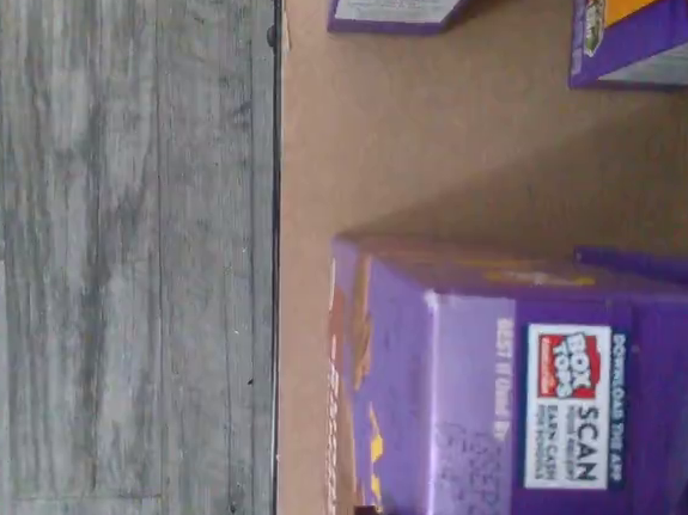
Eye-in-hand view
Need depth of pixel (294, 387) from the camera. Tell me briefly. About 31.2 cm from the camera.
Need depth of pixel (446, 344) from the camera. Tell me briefly. About 10.9 cm from the camera.
Need depth of pixel (631, 170) from the camera. Tell me briefly. About 31.6 cm from the camera.
Need depth of pixel (476, 212) from the camera. Tell me briefly. About 31.3 cm from the camera.
Need depth of pixel (159, 415) from the camera. Tell me briefly. About 37.6 cm from the camera.
